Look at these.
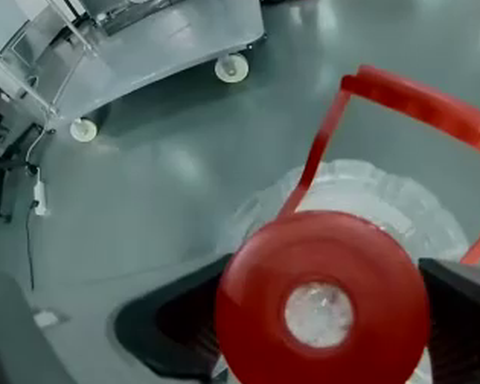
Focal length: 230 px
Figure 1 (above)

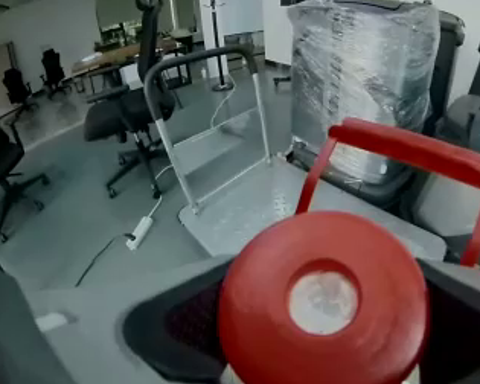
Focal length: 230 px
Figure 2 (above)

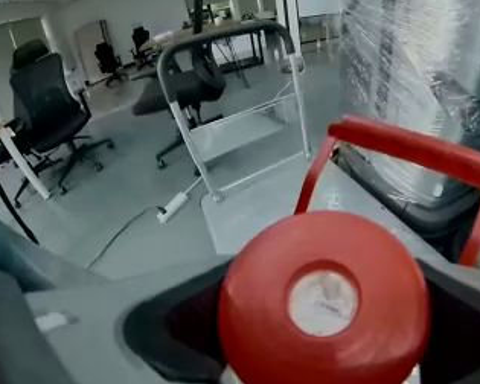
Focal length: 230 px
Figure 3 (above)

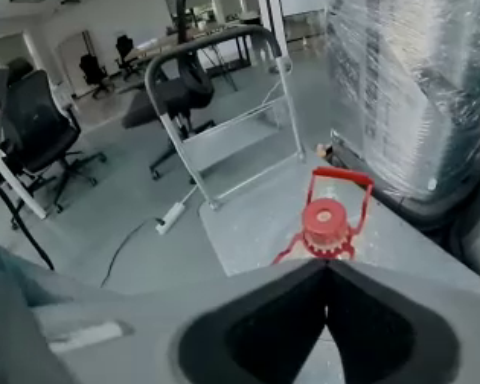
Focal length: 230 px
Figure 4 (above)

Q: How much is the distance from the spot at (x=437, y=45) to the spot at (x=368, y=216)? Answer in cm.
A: 65.3 cm
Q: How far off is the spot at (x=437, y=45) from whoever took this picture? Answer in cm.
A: 35.6 cm
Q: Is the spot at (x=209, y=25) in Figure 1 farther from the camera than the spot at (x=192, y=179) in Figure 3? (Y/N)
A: N
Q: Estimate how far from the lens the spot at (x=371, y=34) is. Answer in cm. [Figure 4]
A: 51.3 cm
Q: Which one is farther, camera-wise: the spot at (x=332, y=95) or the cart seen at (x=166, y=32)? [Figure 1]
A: the cart seen at (x=166, y=32)
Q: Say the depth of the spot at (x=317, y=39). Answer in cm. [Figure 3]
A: 326.5 cm
